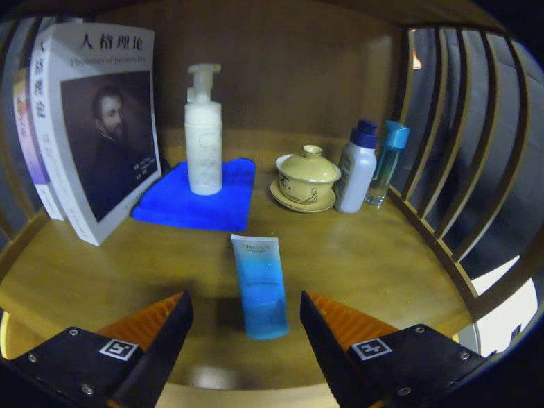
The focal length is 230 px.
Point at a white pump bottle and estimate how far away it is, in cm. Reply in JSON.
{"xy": [204, 131], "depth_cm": 23.4}
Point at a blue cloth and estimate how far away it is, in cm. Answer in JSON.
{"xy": [202, 200], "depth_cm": 26.2}
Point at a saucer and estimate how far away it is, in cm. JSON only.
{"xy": [302, 208], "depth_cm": 27.0}
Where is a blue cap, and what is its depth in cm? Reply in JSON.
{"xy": [364, 136], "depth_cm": 22.8}
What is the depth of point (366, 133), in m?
0.227
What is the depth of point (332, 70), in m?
0.273
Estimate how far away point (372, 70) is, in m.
0.264
